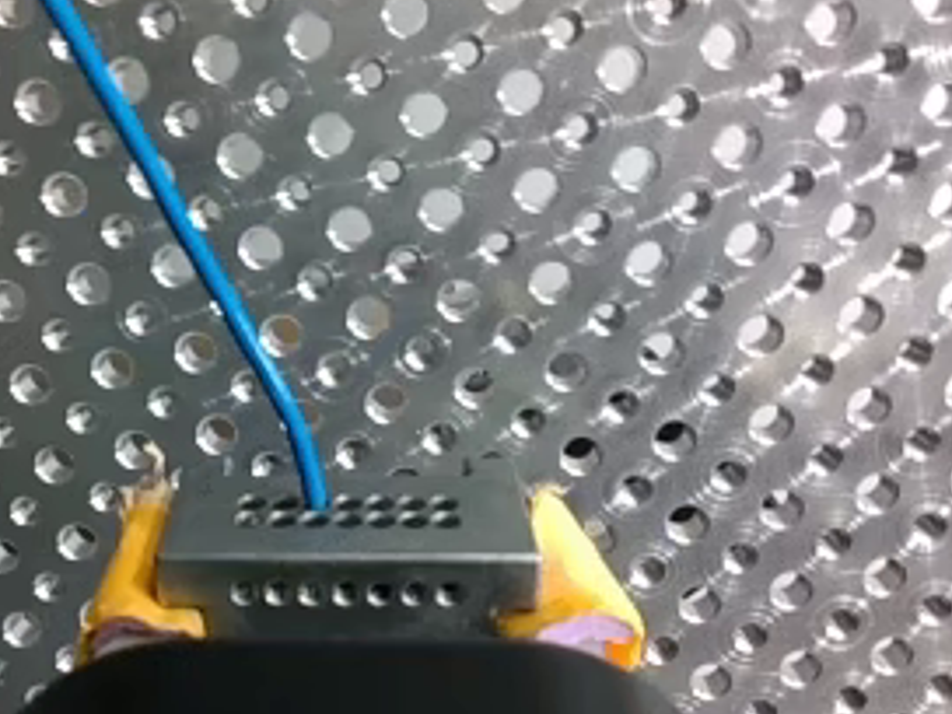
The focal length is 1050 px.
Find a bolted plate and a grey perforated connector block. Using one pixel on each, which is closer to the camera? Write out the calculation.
Bolted plate: at (628, 190), depth ≈ 21.9 cm
Grey perforated connector block: at (400, 565), depth ≈ 11.1 cm
Compare the depths: 11.1 < 21.9
Answer: grey perforated connector block
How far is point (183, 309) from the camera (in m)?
0.235
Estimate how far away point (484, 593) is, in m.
0.113
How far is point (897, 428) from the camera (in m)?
0.227
